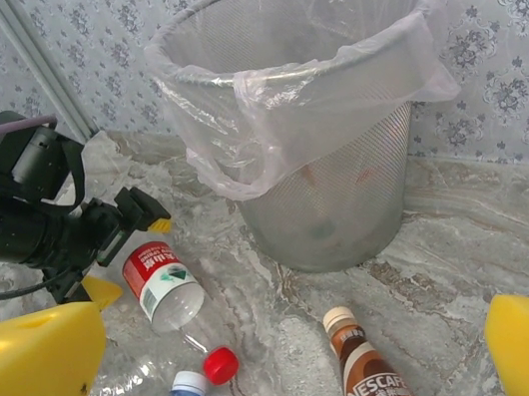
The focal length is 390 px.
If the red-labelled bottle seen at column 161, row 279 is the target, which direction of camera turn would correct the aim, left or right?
left

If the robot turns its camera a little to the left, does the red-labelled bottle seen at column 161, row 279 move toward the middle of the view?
yes

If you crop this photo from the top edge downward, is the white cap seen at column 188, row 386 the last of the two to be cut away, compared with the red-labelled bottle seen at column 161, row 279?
yes

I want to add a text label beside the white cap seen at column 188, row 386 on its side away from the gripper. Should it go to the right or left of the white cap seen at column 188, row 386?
left

